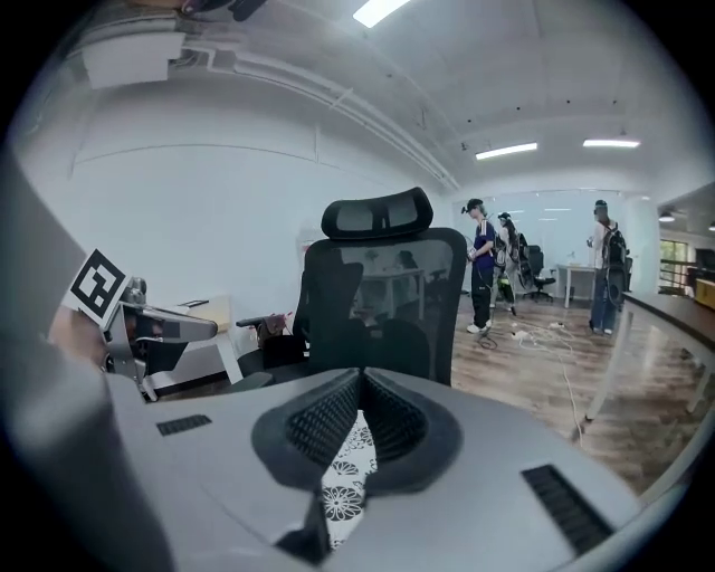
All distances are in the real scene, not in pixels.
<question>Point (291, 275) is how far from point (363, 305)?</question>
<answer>Roughly 121.5 centimeters.</answer>
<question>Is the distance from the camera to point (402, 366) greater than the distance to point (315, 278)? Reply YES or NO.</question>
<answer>NO</answer>
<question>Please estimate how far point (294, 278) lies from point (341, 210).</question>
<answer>It's about 115.4 centimeters.</answer>
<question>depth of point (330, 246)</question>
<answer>54.4 centimeters from the camera.</answer>
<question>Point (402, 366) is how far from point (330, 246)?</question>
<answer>They're about 42.6 centimeters apart.</answer>
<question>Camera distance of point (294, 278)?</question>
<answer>The camera is 152.7 centimeters from point (294, 278).</answer>
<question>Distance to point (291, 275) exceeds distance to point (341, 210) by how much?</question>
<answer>Point (291, 275) sits 96.8 centimeters further back.</answer>
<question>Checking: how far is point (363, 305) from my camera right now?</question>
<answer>48.4 centimeters or so.</answer>
